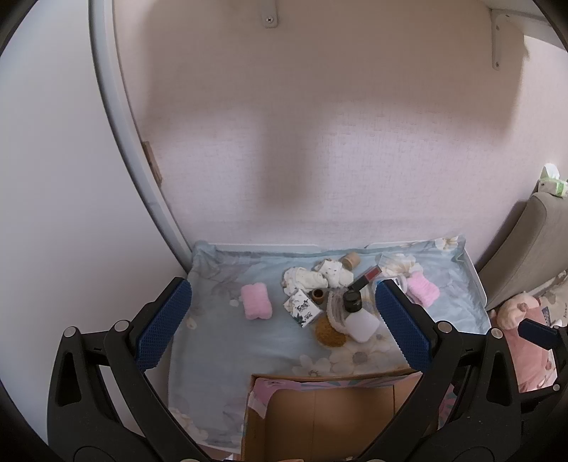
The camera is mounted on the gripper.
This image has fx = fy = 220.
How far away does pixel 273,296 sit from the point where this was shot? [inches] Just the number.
17.5
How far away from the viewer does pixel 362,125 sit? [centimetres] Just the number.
30.2
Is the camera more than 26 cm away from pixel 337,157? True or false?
true
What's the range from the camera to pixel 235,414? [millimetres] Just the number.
268
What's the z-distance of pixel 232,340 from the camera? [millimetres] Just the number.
377
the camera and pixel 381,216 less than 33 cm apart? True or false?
false
